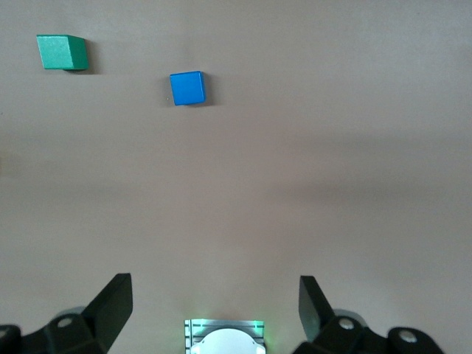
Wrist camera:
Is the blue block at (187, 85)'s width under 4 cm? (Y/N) N.
